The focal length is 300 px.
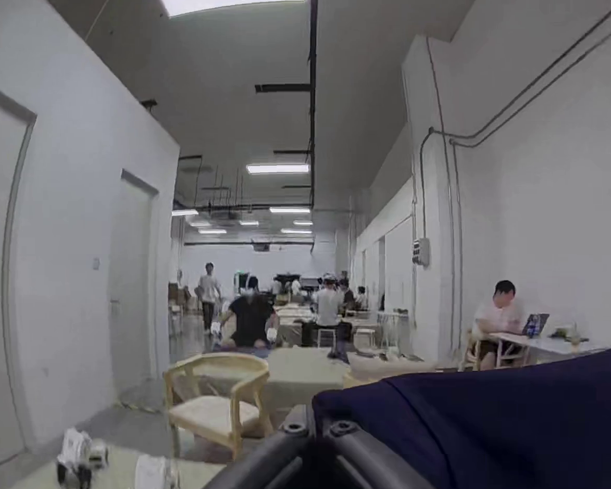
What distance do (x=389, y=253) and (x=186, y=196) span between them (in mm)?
6496

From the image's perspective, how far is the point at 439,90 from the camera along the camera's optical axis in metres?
3.910

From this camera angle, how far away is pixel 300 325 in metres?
5.134

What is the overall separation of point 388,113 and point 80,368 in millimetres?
7241

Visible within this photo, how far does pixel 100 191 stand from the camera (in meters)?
2.260

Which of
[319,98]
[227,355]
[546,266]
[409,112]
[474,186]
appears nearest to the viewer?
[227,355]

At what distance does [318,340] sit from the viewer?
15.977 feet

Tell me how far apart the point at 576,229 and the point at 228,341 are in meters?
3.666

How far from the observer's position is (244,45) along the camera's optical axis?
444.4 centimetres

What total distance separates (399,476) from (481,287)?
408.4 centimetres

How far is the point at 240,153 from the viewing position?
881.7 centimetres

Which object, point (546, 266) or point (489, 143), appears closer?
point (546, 266)

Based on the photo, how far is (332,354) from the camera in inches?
105.75

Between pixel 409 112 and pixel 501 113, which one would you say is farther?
pixel 409 112

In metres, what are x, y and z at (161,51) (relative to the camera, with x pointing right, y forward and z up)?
(-2.572, 4.292, 3.574)

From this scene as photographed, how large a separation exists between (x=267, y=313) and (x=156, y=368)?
5.227 feet

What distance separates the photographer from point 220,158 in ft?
29.691

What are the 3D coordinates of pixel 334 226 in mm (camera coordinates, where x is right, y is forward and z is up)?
(768, 7983, 486)

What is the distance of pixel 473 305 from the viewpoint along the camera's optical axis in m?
3.403

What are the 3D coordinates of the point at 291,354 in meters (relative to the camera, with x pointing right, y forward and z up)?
(-0.137, 2.720, -1.062)

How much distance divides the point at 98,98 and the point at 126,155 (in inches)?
27.94

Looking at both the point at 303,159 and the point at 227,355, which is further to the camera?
the point at 303,159

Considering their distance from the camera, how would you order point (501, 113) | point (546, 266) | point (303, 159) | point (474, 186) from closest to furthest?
point (546, 266) < point (501, 113) < point (474, 186) < point (303, 159)
